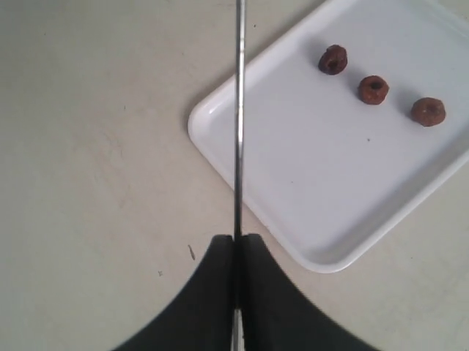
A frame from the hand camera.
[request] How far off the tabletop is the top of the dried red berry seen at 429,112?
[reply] The top of the dried red berry seen at 429,112 is 0.8 inches above the tabletop.
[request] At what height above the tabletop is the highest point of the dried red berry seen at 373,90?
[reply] Measured up from the tabletop, the highest point of the dried red berry seen at 373,90 is at 0.7 inches.
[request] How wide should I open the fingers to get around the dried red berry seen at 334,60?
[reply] Measured across, the dried red berry seen at 334,60 comes to 0.9 inches.
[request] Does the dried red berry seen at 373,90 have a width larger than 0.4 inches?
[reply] Yes
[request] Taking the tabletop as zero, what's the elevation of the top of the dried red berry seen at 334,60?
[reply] The top of the dried red berry seen at 334,60 is 0.8 inches above the tabletop.
